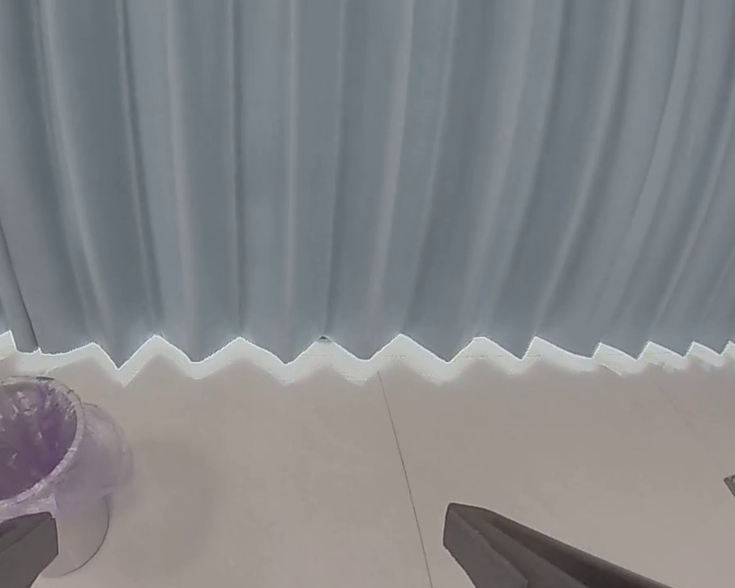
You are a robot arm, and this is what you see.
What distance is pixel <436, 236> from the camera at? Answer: 89.8 cm, roughly.
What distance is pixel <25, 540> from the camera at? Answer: 5.8 cm, roughly.
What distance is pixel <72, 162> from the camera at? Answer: 58.5 cm, roughly.
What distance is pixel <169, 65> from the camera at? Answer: 57.6 cm, roughly.
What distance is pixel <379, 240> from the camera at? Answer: 81.9 cm, roughly.
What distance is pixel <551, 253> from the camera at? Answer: 92.9 cm, roughly.
